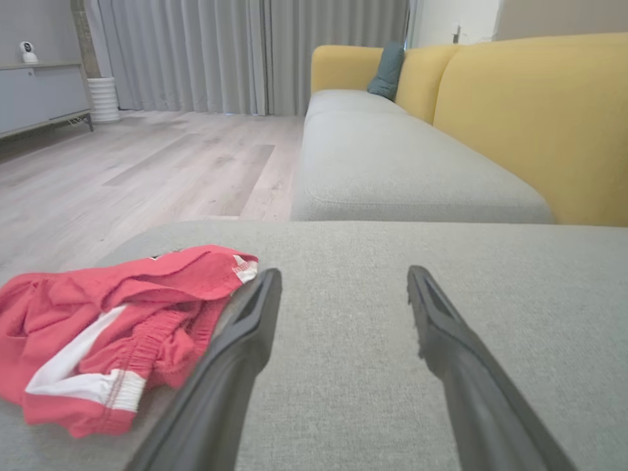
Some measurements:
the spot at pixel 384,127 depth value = 116.1 centimetres
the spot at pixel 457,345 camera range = 7.0 centimetres
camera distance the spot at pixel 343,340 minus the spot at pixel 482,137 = -79.4 centimetres
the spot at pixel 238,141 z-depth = 250.8 centimetres
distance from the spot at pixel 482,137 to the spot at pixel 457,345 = 117.3 centimetres
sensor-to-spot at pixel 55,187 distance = 159.8 centimetres
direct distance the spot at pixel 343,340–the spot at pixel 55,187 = 186.4 centimetres
